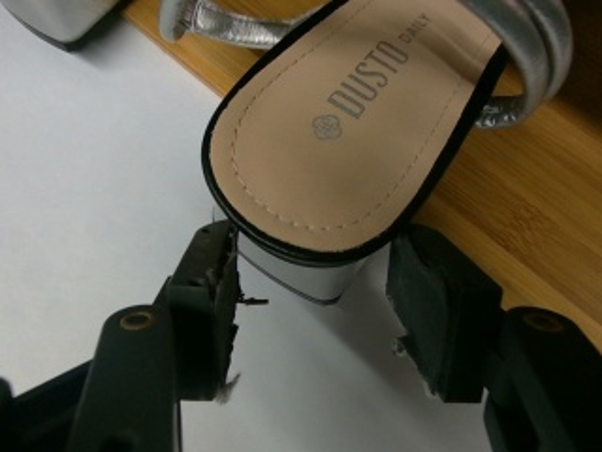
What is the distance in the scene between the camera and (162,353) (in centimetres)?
6.0

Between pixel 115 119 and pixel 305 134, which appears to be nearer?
pixel 305 134

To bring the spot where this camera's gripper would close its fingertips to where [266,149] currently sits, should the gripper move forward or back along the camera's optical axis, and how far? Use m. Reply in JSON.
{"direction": "back", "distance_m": 0.022}

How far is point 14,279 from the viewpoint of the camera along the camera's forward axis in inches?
6.15

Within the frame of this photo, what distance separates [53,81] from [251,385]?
6.07 inches

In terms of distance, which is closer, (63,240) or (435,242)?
(435,242)

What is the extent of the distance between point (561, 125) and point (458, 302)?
0.388ft

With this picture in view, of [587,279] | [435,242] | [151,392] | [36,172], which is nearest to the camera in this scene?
[151,392]

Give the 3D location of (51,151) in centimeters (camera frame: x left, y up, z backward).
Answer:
(10.6, 3.2, -16.7)

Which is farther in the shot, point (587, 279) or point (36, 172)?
point (36, 172)

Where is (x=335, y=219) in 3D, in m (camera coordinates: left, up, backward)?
(-0.007, 0.001, -0.086)

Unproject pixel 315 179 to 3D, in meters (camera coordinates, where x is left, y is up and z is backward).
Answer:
(-0.003, 0.010, -0.089)

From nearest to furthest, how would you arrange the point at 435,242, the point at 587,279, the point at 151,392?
the point at 151,392, the point at 435,242, the point at 587,279

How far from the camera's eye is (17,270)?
157 millimetres

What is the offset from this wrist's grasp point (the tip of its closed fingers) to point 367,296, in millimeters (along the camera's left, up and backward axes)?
(-22, -17, -40)

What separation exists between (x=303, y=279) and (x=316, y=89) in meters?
0.068

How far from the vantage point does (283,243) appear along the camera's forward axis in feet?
0.274

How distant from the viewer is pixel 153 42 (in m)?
0.175

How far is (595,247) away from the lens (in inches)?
5.79

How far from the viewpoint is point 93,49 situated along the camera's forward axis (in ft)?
0.576

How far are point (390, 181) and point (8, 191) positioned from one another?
161 mm

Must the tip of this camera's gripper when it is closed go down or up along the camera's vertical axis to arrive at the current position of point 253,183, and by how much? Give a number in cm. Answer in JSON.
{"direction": "up", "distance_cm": 1.8}

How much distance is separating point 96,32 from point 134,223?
91 mm

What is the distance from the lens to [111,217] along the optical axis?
0.526ft

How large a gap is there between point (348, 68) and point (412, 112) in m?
0.019

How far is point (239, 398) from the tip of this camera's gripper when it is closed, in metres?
0.068

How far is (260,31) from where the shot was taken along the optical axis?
0.140 meters
